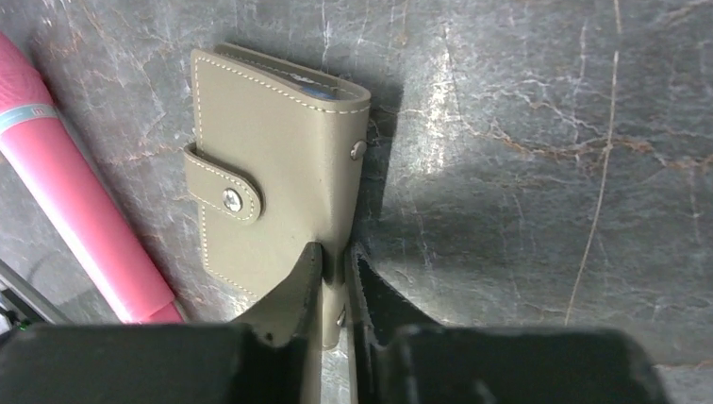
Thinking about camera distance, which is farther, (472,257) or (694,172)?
(472,257)

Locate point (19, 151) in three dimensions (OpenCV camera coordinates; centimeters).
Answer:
(-19.1, -2.9, 22.1)

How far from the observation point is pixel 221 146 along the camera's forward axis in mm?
152

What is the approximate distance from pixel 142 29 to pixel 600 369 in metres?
0.21

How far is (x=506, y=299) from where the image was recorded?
12.6 cm

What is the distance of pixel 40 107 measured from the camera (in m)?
0.23

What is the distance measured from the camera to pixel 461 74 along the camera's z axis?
4.33 inches

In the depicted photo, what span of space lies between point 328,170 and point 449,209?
3.9 centimetres

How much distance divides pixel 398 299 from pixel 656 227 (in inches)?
2.52

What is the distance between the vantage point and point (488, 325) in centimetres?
13.3

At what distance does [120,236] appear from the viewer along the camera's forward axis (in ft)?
0.76

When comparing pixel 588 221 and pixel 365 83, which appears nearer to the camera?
pixel 588 221

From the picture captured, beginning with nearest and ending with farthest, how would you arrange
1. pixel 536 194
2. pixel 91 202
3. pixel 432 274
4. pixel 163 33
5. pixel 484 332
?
pixel 484 332 → pixel 536 194 → pixel 432 274 → pixel 163 33 → pixel 91 202

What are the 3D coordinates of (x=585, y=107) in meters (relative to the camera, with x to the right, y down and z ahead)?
(0.054, -0.022, 0.097)

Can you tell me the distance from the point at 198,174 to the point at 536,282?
0.13 m

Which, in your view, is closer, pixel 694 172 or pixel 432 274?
pixel 694 172

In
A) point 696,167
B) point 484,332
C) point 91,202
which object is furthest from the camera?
point 91,202

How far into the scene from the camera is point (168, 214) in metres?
0.22

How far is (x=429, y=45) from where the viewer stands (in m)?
0.11

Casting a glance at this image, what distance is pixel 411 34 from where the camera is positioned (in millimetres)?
114

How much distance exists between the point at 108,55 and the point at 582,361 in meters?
0.24

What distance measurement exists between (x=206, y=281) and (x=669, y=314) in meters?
0.20

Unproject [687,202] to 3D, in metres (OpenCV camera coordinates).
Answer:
(0.074, 0.000, 0.093)
